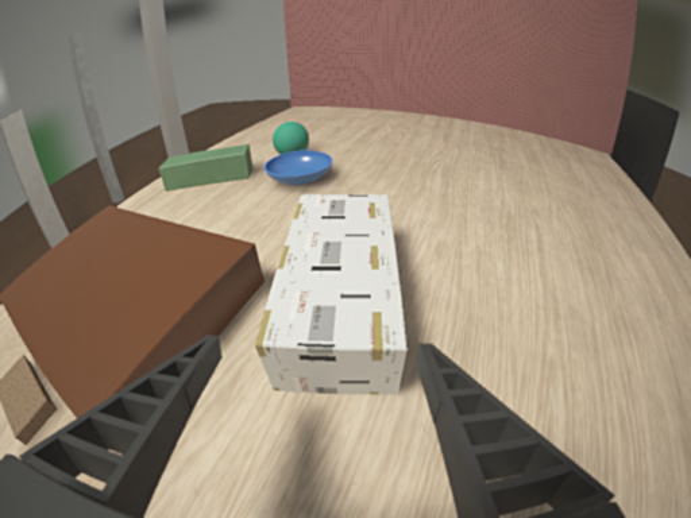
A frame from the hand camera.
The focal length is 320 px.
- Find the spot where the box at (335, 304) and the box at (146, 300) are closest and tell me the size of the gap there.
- About 2.6 centimetres
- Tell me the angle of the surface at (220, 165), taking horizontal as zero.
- About 89°
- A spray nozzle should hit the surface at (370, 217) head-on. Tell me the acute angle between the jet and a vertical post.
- About 0°
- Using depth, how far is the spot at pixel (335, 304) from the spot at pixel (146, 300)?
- About 12.9 centimetres
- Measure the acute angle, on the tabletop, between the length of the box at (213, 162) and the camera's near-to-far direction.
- About 84°
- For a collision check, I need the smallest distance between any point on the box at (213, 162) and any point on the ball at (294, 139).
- About 3.7 centimetres
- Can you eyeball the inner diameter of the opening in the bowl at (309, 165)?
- About 8.4 centimetres
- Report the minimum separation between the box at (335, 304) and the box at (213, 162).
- About 17.8 centimetres
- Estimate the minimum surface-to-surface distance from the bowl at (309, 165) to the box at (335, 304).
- About 9.9 centimetres
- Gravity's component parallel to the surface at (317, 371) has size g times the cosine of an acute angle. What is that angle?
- About 0°
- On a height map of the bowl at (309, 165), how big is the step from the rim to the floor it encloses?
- About 1.9 centimetres
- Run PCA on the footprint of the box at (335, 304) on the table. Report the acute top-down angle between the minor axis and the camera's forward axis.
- About 88°
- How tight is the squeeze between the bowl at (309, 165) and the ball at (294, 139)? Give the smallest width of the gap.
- About 1.6 centimetres
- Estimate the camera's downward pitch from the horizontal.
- About 39°
